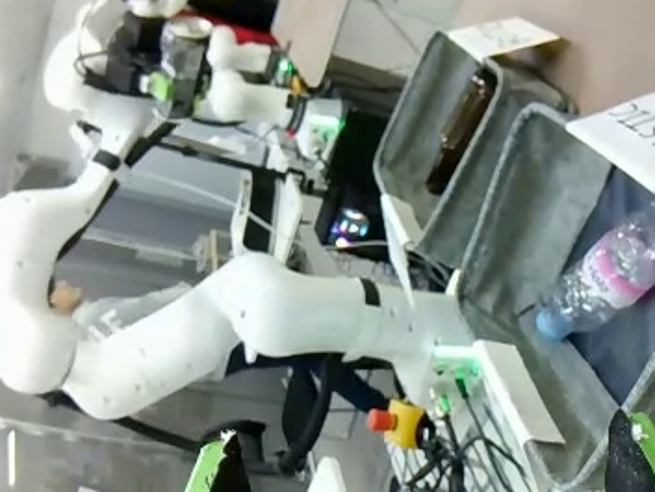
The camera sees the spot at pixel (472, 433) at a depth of 0.972 m.
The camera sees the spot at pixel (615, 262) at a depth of 0.493 m.
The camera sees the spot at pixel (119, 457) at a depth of 3.431 m.
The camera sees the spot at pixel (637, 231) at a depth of 0.479 m.
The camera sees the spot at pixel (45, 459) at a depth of 3.219 m.
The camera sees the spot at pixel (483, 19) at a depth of 0.924 m.
